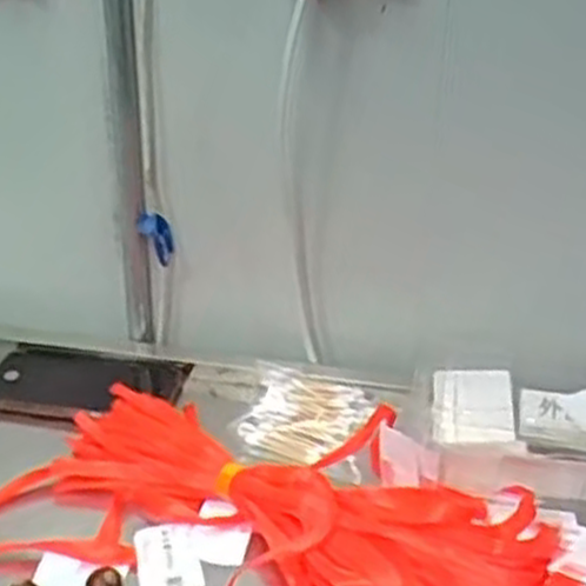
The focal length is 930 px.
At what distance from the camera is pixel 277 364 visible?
0.806m

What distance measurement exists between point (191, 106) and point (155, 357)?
23.1cm

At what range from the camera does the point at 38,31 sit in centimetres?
70.5

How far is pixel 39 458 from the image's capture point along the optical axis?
732mm

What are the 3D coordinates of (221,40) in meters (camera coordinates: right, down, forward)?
(-0.052, -0.185, 0.678)

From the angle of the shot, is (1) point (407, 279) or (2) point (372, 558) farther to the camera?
(1) point (407, 279)

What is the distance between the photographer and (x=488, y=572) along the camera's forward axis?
594 millimetres

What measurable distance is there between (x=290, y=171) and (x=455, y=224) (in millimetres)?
136

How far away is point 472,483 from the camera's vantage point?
67.9 centimetres

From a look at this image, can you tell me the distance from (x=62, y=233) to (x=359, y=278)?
25.9cm

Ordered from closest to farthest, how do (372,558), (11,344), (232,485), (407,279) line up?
(372,558) < (232,485) < (407,279) < (11,344)

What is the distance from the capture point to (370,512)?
2.126 feet

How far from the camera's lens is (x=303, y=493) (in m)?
0.642

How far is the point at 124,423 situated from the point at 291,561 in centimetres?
18.9

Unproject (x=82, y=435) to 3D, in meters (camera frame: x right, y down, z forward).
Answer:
(-0.163, 0.111, 0.737)

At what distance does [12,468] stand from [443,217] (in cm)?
38.5

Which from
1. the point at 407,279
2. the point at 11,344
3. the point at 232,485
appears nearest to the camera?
the point at 232,485

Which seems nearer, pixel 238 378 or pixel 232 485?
pixel 232 485

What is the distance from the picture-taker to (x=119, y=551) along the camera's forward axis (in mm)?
649

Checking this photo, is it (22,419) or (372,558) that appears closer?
(372,558)

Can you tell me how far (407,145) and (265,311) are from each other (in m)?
0.195

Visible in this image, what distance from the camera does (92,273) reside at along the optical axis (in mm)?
819

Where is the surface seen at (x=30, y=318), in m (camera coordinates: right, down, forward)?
(-0.241, 0.023, 0.864)
